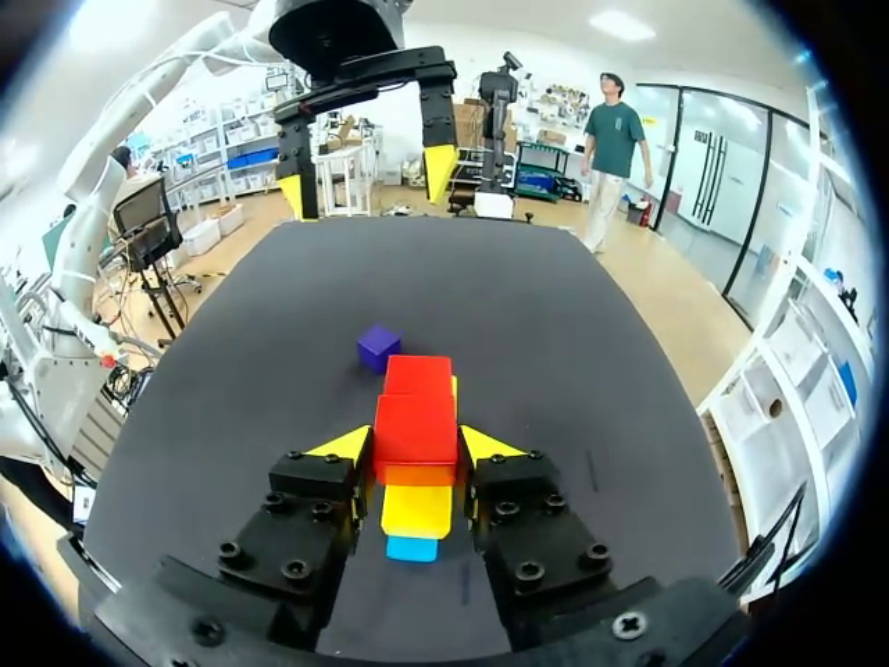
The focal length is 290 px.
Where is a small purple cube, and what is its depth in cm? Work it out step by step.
Position in the image: (378, 343)
Endpoints: (365, 364), (389, 331)
Size in the image = sqrt((389 - 365)^2 + (364 - 331)^2) = 41 px
Physical size: about 4.1 cm
Distance from the camera = focal length * physical size / size in the image = 290 * 4.1 / 41 = 29.0 cm
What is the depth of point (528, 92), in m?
3.050
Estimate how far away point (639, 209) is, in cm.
313.3
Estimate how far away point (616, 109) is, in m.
1.330
